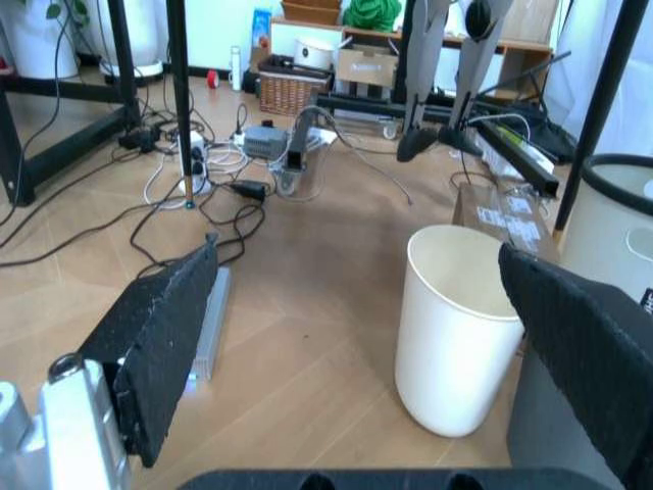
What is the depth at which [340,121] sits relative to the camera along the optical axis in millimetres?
2053

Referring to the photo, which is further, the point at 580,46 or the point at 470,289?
the point at 580,46

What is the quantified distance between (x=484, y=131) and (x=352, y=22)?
1.010 metres

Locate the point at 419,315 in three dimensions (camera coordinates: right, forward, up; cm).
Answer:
(16.3, 56.3, -8.9)

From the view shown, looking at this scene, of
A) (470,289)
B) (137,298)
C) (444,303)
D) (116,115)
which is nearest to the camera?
(137,298)

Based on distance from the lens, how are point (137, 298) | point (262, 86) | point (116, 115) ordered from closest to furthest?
1. point (137, 298)
2. point (116, 115)
3. point (262, 86)

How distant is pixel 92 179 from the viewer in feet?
4.220

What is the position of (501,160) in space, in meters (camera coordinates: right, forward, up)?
(0.873, 1.617, 0.317)

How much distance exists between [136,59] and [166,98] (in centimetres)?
35.3

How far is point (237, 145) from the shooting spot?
164.5cm

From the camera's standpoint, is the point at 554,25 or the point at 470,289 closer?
the point at 470,289

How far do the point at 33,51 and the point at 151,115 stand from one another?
1093 millimetres

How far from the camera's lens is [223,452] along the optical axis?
0.591 m

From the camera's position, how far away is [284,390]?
27.22 inches

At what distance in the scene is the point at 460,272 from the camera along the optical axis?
2.265 feet

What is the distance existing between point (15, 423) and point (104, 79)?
2.767 metres

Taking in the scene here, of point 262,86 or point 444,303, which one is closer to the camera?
point 444,303

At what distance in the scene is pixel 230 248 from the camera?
40.77 inches

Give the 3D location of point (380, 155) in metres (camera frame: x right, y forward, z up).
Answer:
(0.294, 1.738, 0.359)

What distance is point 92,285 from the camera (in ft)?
2.847

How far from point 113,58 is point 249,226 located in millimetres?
1773

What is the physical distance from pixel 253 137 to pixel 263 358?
3.314 feet

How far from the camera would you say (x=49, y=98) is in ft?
6.329
